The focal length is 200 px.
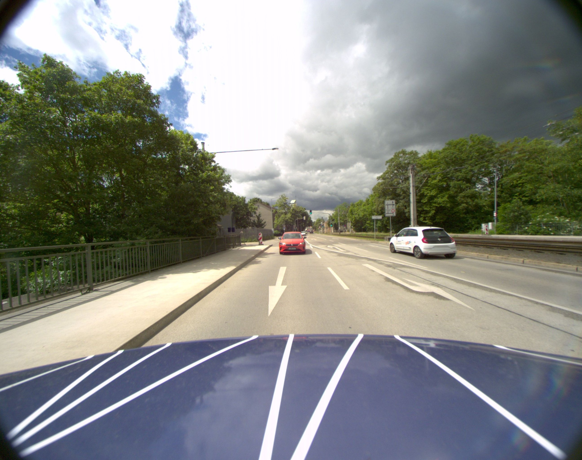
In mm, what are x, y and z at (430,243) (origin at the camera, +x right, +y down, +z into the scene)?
(5947, 477, 8792)

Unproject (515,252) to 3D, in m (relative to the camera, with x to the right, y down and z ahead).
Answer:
(11.47, 1.04, 10.51)

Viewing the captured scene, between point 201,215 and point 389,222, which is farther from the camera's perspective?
point 389,222

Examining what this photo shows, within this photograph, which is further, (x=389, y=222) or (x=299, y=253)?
(x=389, y=222)

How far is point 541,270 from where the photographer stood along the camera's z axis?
7108mm

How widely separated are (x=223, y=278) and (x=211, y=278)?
0.44 meters

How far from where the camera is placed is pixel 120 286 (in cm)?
613

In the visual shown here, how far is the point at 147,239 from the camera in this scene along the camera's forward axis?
8434mm

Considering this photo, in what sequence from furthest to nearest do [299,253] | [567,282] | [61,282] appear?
[299,253] → [567,282] → [61,282]

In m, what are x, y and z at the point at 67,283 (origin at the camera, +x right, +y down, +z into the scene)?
(-5.04, 1.15, 4.59)

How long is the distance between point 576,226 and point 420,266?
23.0 m

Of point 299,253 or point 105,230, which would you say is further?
point 299,253

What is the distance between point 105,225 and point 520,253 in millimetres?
20384

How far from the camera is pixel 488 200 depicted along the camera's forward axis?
1313 inches

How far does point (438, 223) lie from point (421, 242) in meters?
36.9

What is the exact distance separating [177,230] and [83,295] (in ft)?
19.0

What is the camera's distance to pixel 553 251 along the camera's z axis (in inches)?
403

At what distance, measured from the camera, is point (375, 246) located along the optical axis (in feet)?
58.7

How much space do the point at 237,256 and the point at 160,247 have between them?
5.20 m

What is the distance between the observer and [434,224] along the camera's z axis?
128 ft

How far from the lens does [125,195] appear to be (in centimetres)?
1041

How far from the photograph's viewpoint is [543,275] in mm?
6477

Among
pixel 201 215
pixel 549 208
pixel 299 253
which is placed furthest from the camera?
pixel 549 208
